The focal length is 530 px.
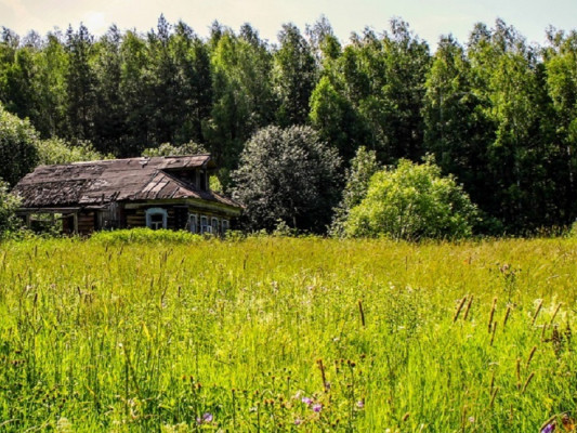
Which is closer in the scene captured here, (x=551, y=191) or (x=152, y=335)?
(x=152, y=335)

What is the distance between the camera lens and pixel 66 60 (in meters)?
60.8

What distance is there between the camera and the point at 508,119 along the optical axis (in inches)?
1657

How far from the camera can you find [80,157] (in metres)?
45.4

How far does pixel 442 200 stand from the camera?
27.4m

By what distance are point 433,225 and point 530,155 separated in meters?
23.3

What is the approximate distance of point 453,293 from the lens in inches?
228

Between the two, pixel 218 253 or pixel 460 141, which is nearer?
pixel 218 253

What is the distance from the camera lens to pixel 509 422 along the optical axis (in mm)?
2749

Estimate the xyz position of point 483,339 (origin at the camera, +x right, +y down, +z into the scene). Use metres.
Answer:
(1.52, 0.96, 4.07)

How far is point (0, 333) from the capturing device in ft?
13.1

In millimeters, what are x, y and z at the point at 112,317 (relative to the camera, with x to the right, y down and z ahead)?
(-1451, 832, 4334)

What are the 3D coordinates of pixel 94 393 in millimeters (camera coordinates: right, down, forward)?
(-1082, 989, 2946)

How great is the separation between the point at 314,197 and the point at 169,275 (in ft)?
102

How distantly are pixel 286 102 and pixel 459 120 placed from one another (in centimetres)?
1665

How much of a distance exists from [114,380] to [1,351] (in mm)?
1018

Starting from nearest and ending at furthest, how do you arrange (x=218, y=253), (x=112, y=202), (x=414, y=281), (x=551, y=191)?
(x=414, y=281) < (x=218, y=253) < (x=112, y=202) < (x=551, y=191)

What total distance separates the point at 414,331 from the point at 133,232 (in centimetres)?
1647

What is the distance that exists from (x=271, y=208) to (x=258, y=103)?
17.0m

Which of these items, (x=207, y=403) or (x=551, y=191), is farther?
(x=551, y=191)

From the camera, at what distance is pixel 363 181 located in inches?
1429

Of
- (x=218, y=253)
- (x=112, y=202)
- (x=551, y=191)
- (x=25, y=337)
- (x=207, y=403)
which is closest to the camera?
(x=207, y=403)

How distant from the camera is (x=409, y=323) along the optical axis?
14.4 feet
